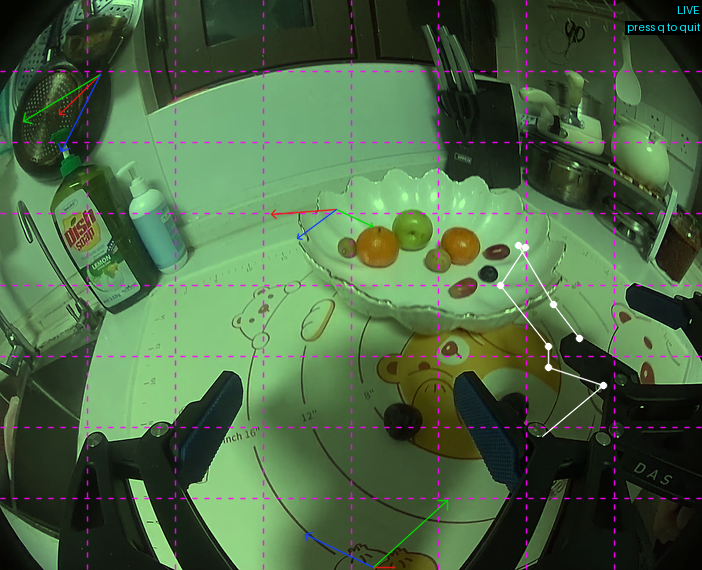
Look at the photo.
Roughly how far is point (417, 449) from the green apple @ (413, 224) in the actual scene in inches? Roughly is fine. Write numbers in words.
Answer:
Nine inches
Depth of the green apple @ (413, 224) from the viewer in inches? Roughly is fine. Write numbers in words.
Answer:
Eleven inches
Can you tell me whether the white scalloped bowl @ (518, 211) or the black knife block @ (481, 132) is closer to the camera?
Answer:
The white scalloped bowl
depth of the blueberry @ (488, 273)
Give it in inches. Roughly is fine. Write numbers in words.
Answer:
Ten inches
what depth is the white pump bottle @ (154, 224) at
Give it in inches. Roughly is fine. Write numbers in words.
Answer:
Twelve inches
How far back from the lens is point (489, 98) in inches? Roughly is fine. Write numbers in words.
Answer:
Twelve inches
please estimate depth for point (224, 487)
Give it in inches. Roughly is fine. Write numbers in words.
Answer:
Six inches
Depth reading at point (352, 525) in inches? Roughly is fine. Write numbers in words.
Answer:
Five inches
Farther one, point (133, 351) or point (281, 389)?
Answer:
Point (133, 351)
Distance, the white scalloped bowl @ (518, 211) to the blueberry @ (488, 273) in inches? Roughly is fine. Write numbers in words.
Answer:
Four inches
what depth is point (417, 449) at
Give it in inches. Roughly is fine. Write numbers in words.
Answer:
Seven inches
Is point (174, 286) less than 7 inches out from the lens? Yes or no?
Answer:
No
